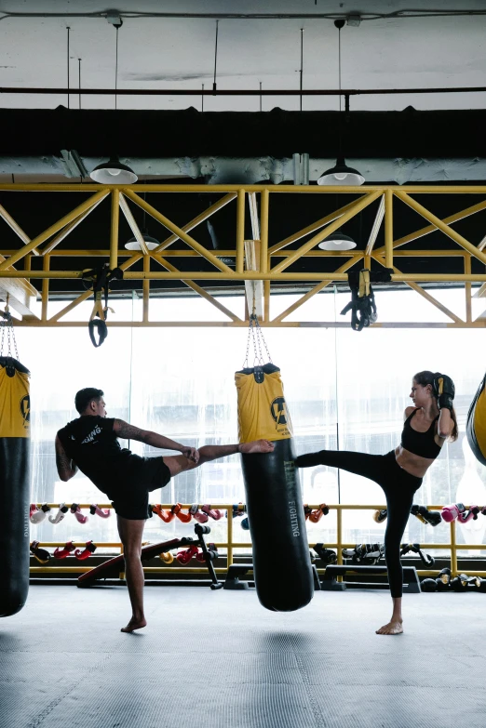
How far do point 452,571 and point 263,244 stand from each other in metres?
5.01

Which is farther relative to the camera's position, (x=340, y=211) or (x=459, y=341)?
(x=459, y=341)

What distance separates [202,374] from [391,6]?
5.58 m

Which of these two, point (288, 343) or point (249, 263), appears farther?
point (288, 343)

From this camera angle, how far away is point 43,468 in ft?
32.3

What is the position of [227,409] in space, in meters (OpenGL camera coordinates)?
(-0.22, -0.66, -9.84)

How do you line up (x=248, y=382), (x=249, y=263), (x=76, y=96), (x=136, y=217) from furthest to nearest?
(x=136, y=217)
(x=76, y=96)
(x=249, y=263)
(x=248, y=382)

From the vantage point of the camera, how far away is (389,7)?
18.5 feet

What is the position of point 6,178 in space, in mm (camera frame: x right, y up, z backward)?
(-3303, 2593, -9570)

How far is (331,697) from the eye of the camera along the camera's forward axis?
338 centimetres

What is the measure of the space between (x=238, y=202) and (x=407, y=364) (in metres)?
4.81

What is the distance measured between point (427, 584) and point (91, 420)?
486cm

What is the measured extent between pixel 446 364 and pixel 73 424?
6.19 m

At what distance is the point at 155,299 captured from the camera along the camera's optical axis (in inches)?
402

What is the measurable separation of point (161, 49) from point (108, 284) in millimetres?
2390

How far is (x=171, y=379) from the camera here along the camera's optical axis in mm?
9883

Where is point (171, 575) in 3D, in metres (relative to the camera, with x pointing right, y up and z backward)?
(-0.99, -2.93, -9.47)

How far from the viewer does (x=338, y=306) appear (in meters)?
10.0

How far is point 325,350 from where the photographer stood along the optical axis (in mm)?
9797

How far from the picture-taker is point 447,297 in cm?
991

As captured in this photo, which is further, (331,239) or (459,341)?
(459,341)

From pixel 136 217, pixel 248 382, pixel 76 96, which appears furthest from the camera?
pixel 136 217

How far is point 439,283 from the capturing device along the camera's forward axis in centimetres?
982
